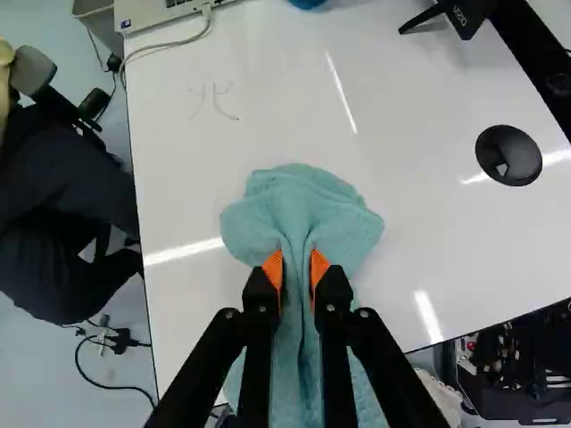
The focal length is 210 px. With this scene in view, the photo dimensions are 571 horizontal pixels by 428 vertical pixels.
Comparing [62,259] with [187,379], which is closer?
[187,379]

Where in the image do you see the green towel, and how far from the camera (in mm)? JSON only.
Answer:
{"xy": [298, 201], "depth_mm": 201}

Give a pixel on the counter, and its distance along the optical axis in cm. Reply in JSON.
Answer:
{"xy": [178, 201], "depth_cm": 29.0}

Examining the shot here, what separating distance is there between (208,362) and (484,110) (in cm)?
42.9

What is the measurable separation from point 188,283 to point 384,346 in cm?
23.8

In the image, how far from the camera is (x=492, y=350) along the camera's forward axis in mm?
750

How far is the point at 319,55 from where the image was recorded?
1.082ft

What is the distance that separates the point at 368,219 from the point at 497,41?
0.395 metres

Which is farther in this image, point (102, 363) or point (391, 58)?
point (102, 363)

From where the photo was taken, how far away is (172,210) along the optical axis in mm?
288

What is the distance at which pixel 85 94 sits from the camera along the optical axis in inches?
51.41

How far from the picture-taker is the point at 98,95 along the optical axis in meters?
1.245

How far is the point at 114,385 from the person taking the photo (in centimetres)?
94.6

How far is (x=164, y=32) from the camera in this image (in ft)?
1.172

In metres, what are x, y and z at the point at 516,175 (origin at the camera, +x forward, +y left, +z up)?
(0.271, -0.290, 0.062)

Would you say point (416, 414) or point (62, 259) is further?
point (62, 259)

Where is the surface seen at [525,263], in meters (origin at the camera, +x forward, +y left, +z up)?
(0.249, -0.278, -0.049)

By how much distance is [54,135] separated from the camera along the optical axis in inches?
19.81

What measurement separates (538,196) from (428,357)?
3.016 ft
